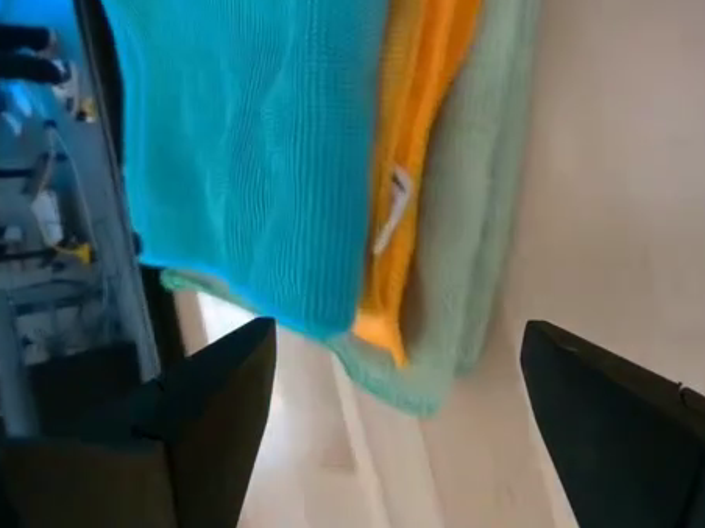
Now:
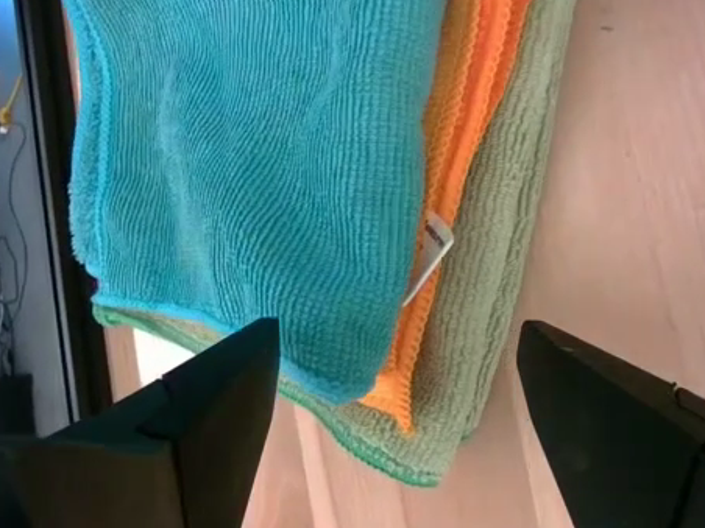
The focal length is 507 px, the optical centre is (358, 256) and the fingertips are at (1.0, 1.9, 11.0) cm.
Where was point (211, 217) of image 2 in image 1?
[224, 188]
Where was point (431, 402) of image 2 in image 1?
[423, 338]
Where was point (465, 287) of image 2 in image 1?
[446, 231]
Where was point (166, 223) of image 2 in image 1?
[192, 195]
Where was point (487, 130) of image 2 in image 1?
[450, 89]
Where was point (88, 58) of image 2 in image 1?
[125, 51]
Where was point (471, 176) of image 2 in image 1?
[441, 132]
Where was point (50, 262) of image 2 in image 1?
[125, 238]
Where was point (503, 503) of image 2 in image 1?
[507, 430]
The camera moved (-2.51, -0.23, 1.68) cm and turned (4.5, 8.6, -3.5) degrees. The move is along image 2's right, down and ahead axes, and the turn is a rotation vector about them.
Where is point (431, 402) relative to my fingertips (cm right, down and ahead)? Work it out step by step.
Same point in image 1: (423, 338)
Lens distortion: small
With the camera's turn undone = (423, 338) rotated by (-4.5, -8.6, 3.5) degrees = (341, 380)
Disparity in x = 341 - 431 = -90 px
Pixels from centre = 341 - 358 = -17 px
Depth = (focal length * move right - pixels from centre * move ahead) / disparity = (507 * (-2.51) - (-17) * 1.68) / (-90) = (-1272.57 - (-28.56)) / (-90) = -1244.01 / (-90) = 13.8 cm
Right of the camera = (x - centre x) * depth / focal length = (431 - 358) * 13.8 / 507 = 2.0 cm
Down from the camera = (y - centre y) * depth / focal length = (402 - 256) * 13.8 / 507 = 4.0 cm
Offset = (right, down, depth) - fingertips = (2.0, 4.0, 13.8) - (1.0, 1.9, 11.0) = (1.0, 2.1, 2.8) cm
Would closing now pinch that exact spot? no
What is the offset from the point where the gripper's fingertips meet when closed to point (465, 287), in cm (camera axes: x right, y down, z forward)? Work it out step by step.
Same point in image 1: (446, 231)
Lens distortion: small
With the camera's turn undone = (446, 231) rotated by (-4.5, -8.6, 3.5) degrees = (369, 274)
Disparity in x = 369 - 465 = -96 px
Pixels from centre = 369 - 358 = 11 px
Depth = (focal length * move right - pixels from centre * move ahead) / disparity = (507 * (-2.51) - 11 * 1.68) / (-96) = (-1272.57 - 18.48) / (-96) = -1291.05 / (-96) = 13.4 cm
Right of the camera = (x - centre x) * depth / focal length = (465 - 358) * 13.4 / 507 = 2.8 cm
Down from the camera = (y - centre y) * depth / focal length = (287 - 256) * 13.4 / 507 = 0.8 cm
Offset = (right, down, depth) - fingertips = (2.8, 0.8, 13.4) - (1.0, 1.9, 11.0) = (1.8, -1.1, 2.4) cm
Would closing now pinch that exact spot? no
